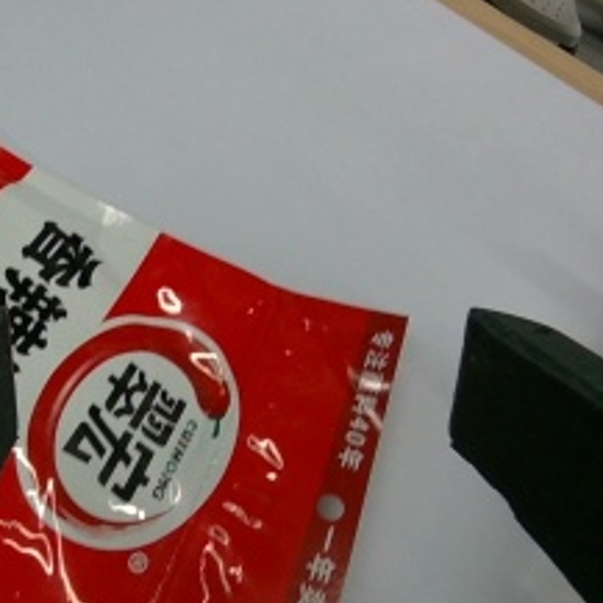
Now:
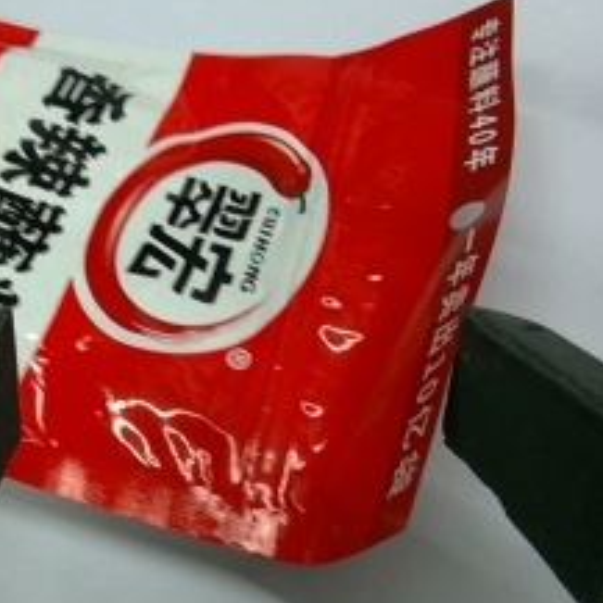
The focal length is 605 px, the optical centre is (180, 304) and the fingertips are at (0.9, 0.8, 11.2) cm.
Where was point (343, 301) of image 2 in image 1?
[230, 535]
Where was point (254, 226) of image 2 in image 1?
[174, 435]
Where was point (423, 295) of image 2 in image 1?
[288, 572]
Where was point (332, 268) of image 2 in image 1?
[227, 500]
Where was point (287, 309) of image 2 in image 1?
[185, 526]
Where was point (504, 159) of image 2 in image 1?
[365, 470]
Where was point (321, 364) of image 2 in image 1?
[202, 586]
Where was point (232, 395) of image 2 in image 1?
[126, 597]
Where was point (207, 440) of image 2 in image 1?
out of view
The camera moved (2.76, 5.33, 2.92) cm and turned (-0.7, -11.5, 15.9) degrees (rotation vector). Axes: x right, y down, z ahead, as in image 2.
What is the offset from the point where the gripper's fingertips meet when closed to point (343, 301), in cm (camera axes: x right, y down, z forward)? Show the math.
Match in image 1: (230, 535)
Lens distortion: small
Corrected for the turn = (230, 535) rotated by (0.7, 11.5, -15.9) degrees = (418, 497)
Shift in y = 497 − 301 = 196 px
Pixels from centre = 497 − 304 = 193 px
Depth = (focal length × move down − pixels from centre × move ahead) / shift = (605 × 5.33 − 193 × 2.92) / 196 = (3224.65 − 563.56) / 196 = 2661.09 / 196 = 13.6 cm
Right of the camera = (x − centre x) × depth / focal length = (343 − 180) × 13.6 / 605 = 3.7 cm
Down from the camera = (y − centre y) × depth / focal length = (301 − 304) × 13.6 / 605 = -0.1 cm
Offset = (right, down, depth) − fingertips = (3.7, -0.1, 13.6) − (0.9, 0.8, 11.2) = (2.8, -0.9, 2.4) cm
Would the fingertips close on that exact spot? no
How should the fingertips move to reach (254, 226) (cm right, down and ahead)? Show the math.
Match in image 1: (174, 435)
Lens distortion: small
Corrected for the turn = (174, 435) rotated by (0.7, 11.5, -15.9) degrees = (331, 410)
Shift in y = 410 − 226 = 184 px
Pixels from centre = 410 − 304 = 106 px
Depth = (focal length × move down − pixels from centre × move ahead) / shift = (605 × 5.33 − 106 × 2.92) / 184 = (3224.65 − 309.52) / 184 = 2915.13 / 184 = 15.8 cm
Right of the camera = (x − centre x) × depth / focal length = (254 − 180) × 15.8 / 605 = 1.9 cm
Down from the camera = (y − centre y) × depth / focal length = (226 − 304) × 15.8 / 605 = -2.0 cm
Offset = (right, down, depth) − fingertips = (1.9, -2.0, 15.8) − (0.9, 0.8, 11.2) = (1.0, -2.8, 4.6) cm
Would the fingertips close on that exact spot? no
